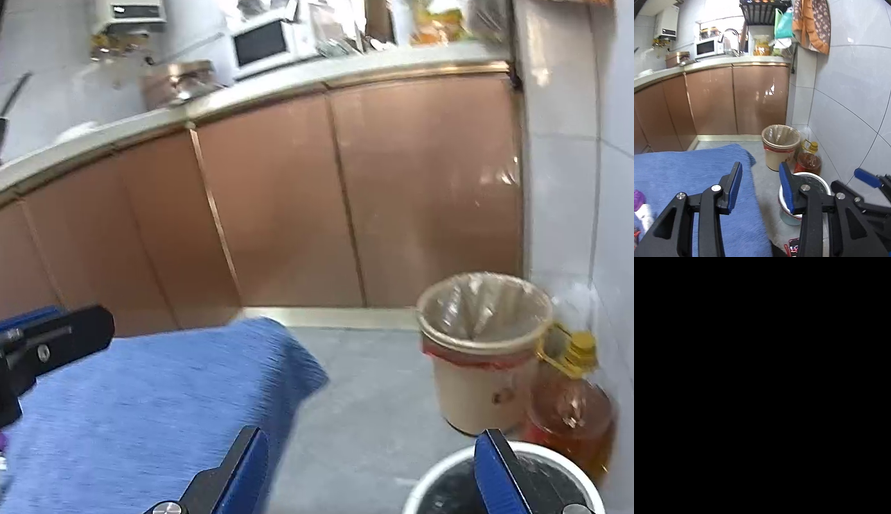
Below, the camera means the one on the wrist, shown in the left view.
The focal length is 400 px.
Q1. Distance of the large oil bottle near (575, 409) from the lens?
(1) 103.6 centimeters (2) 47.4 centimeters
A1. 2

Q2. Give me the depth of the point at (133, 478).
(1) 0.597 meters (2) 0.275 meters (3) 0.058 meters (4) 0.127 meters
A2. 2

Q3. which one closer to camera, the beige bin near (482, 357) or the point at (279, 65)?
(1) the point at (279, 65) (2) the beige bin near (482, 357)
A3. 2

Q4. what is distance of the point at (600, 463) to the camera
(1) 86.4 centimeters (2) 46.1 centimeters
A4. 2

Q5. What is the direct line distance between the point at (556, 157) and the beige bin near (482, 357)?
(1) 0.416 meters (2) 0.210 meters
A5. 1

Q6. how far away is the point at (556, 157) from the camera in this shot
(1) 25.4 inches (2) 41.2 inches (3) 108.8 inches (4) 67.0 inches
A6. 1

